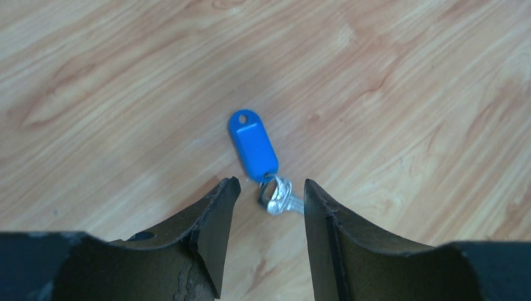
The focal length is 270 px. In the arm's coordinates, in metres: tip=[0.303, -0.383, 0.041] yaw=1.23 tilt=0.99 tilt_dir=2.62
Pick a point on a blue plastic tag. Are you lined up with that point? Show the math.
Blue plastic tag: pixel (246, 126)
Going straight down, the gripper lands at: (256, 183)
Error right in the image ≈ -0.008 m
Error up in the image ≈ 0.035 m
Image right, in the arm's axes = (cos(yaw), sin(yaw)) = (cos(1.23), sin(1.23)) = (0.334, 0.942)
Image up, in the arm's axes = (-sin(yaw), cos(yaw)) = (-0.942, 0.334)
Move = error right · image right + error up · image up = -0.008 · (0.334, 0.942) + 0.035 · (-0.942, 0.334) = (-0.036, 0.004) m
Goal = tip + move = (0.303, -0.383) + (-0.036, 0.004) = (0.267, -0.379) m
Length of the move = √((-0.036)² + 0.004²) = 0.036 m
Lined up (within 0.02 m)? 0.036 ≥ 0.02, so no
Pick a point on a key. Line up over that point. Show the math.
Key: pixel (282, 202)
Going straight down, the gripper lands at: (256, 183)
Error right in the image ≈ 0.018 m
Error up in the image ≈ -0.013 m
Image right, in the arm's axes = (cos(yaw), sin(yaw)) = (cos(1.23), sin(1.23)) = (0.334, 0.942)
Image up, in the arm's axes = (-sin(yaw), cos(yaw)) = (-0.942, 0.334)
Move = error right · image right + error up · image up = 0.018 · (0.334, 0.942) + (-0.013) · (-0.942, 0.334) = (0.018, 0.013) m
Goal = tip + move = (0.303, -0.383) + (0.018, 0.013) = (0.321, -0.370) m
Length of the move = √(0.018² + 0.013²) = 0.022 m
Lined up already (within 0.02 m)? 0.022 ≥ 0.02, so no
